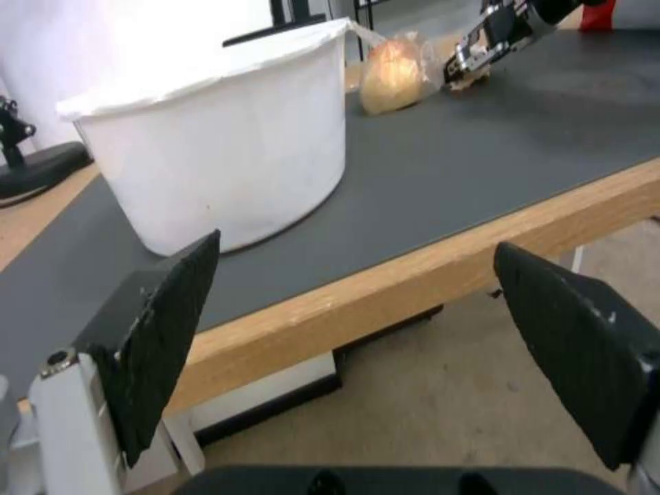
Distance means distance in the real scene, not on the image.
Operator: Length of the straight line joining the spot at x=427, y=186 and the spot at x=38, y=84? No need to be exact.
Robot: 81 centimeters.
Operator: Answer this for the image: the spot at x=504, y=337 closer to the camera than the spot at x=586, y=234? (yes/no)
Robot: No.
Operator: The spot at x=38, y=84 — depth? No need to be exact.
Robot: 67 centimeters.
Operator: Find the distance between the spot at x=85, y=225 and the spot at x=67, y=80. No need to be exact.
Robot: 51 centimeters.
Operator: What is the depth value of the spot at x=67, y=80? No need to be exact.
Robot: 68 centimeters.
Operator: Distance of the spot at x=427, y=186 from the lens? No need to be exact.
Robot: 26 centimeters.
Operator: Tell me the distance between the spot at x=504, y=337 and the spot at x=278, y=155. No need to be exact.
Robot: 112 centimeters.
